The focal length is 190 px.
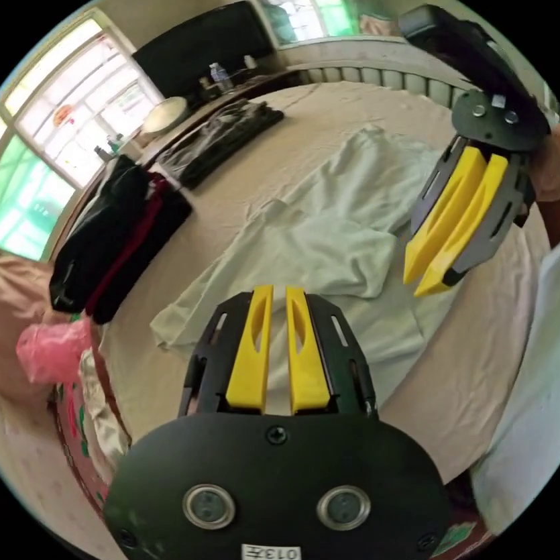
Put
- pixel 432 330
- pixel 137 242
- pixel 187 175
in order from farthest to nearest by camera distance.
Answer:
pixel 187 175
pixel 137 242
pixel 432 330

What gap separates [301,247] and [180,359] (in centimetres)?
24.7

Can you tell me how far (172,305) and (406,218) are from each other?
1.211ft

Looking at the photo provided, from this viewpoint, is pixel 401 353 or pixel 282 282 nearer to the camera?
pixel 401 353

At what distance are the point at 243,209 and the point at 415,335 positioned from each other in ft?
1.078

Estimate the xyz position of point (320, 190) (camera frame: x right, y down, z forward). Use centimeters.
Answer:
(6.6, -14.4, 28.3)

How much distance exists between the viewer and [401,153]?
270 mm

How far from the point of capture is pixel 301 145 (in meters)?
0.370

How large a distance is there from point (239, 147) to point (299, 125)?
17.7 cm

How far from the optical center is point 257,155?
0.404 m

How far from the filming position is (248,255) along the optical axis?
11.10 inches

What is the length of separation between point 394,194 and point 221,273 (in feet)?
0.931

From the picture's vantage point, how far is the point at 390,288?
0.195 metres

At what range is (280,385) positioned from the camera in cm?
19.4

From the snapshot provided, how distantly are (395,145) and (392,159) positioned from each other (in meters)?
0.059

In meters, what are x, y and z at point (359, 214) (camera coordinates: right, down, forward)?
(0.109, -0.092, 0.241)

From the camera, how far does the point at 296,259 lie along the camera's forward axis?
9.90 inches

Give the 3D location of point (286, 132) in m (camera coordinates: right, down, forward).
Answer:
(0.017, -0.396, 0.420)

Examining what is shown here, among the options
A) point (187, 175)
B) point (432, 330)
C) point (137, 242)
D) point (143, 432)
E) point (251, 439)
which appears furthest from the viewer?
point (187, 175)

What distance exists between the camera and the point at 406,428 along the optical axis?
13.5 cm

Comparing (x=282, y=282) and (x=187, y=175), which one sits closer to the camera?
(x=282, y=282)

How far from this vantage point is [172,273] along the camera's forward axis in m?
0.327

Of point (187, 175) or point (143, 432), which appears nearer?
point (143, 432)
